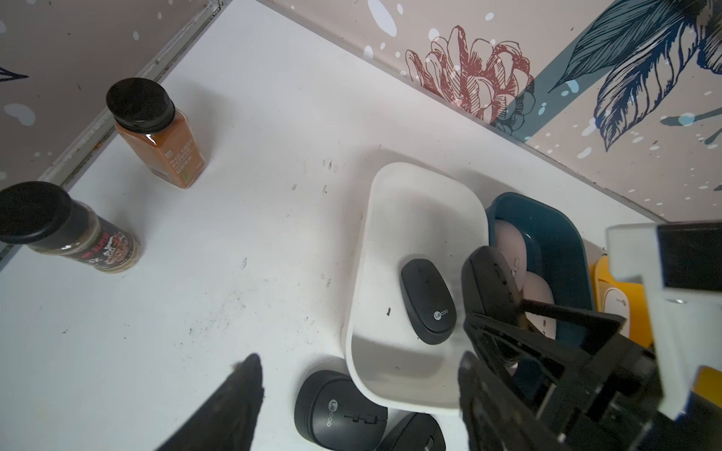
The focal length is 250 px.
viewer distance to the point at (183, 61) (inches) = 13.6
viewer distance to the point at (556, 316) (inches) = 8.2
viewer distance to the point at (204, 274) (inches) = 10.7
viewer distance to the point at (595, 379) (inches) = 5.1
